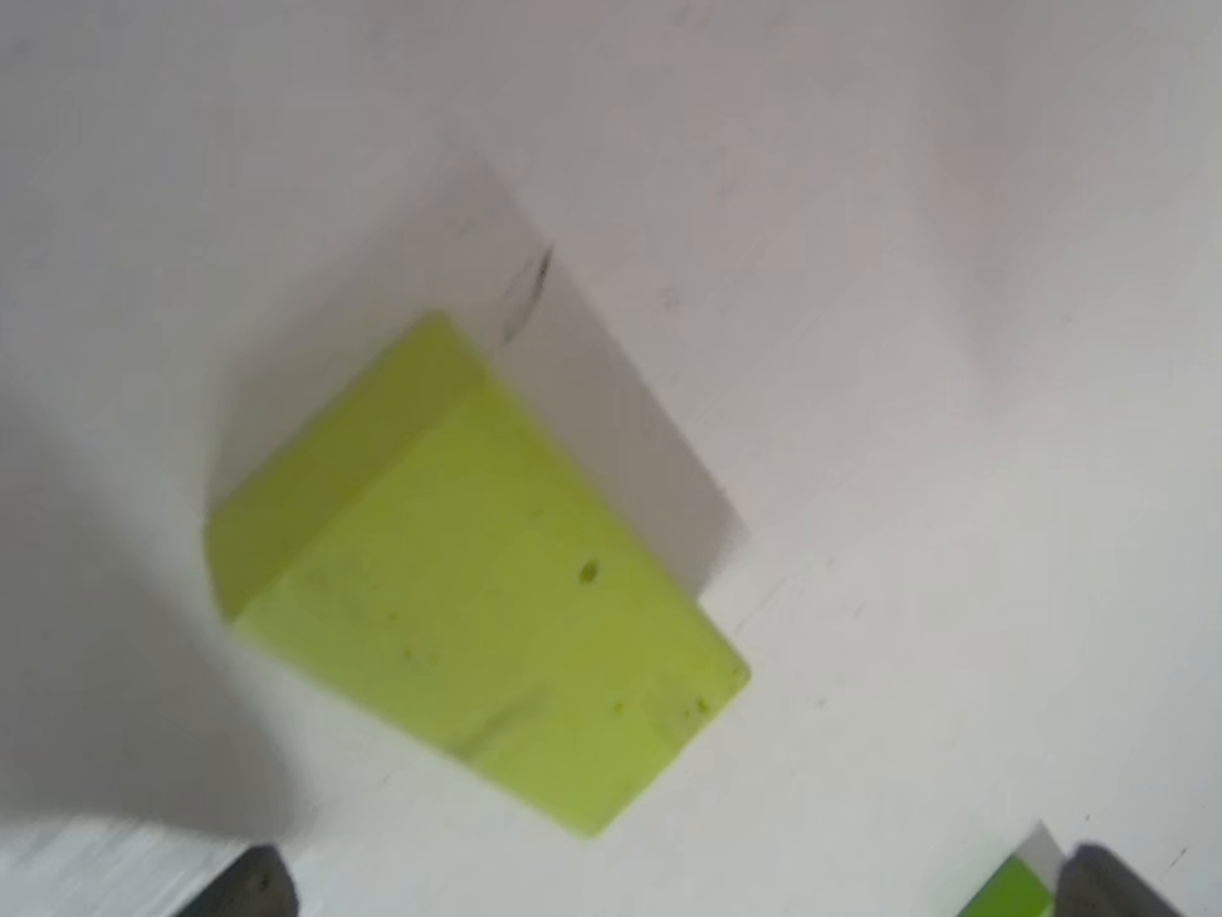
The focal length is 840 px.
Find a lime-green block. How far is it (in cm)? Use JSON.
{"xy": [1012, 896], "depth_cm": 26.2}
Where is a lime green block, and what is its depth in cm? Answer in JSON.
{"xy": [426, 561], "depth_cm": 8.0}
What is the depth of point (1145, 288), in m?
0.152
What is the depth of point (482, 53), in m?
0.074
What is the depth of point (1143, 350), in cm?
16.2
